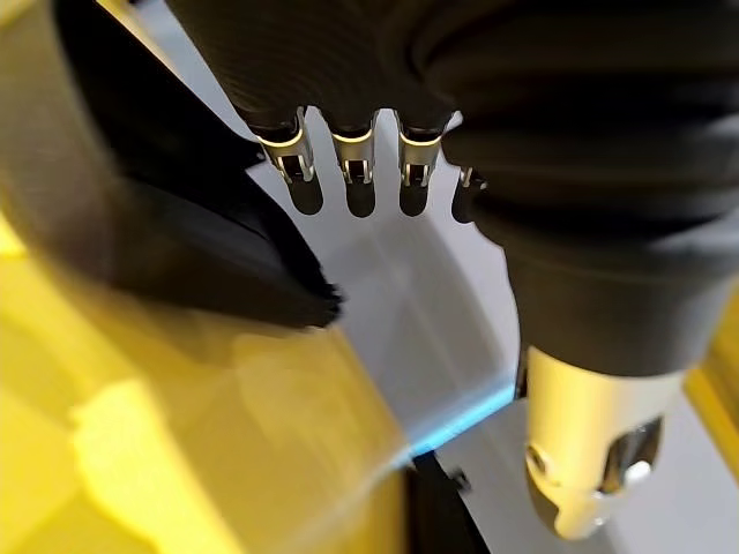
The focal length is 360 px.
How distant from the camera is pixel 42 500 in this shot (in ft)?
0.295

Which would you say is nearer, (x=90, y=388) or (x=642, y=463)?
(x=642, y=463)

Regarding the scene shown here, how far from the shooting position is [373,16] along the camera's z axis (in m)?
0.059

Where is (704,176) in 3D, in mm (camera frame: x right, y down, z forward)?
(43, -16, 48)

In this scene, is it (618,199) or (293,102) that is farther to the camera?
(293,102)

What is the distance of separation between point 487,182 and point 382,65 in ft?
0.102

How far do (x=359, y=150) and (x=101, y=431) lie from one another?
0.150m

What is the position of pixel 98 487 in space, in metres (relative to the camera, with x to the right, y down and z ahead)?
(-0.080, 0.054, 0.103)

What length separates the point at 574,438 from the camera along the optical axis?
0.254ft

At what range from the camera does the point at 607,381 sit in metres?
0.068

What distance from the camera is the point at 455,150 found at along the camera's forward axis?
6.6cm

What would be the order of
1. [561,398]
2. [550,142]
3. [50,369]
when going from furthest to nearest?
[50,369], [561,398], [550,142]

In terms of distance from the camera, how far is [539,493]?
0.092 m

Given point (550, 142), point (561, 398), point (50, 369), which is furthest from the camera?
point (50, 369)

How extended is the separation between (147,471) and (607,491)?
0.132 metres

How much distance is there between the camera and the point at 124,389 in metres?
0.127

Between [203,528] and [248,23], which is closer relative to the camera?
[248,23]

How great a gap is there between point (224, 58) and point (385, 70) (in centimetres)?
3.7

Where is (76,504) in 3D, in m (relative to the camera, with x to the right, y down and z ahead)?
(-0.081, 0.056, 0.097)

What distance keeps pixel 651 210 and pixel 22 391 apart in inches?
5.93

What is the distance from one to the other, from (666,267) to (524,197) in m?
0.023

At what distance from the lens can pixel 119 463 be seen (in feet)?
0.367

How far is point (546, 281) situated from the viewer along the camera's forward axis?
66mm
